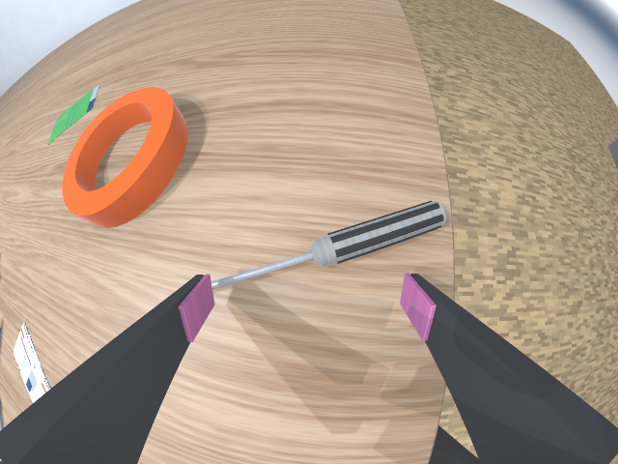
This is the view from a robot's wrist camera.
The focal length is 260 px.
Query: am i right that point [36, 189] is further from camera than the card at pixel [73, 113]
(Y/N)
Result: N
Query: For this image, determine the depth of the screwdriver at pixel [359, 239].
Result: 0.114 metres
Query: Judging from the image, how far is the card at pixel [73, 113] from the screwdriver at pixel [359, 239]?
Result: 0.354 metres
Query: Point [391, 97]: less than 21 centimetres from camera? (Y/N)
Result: Y
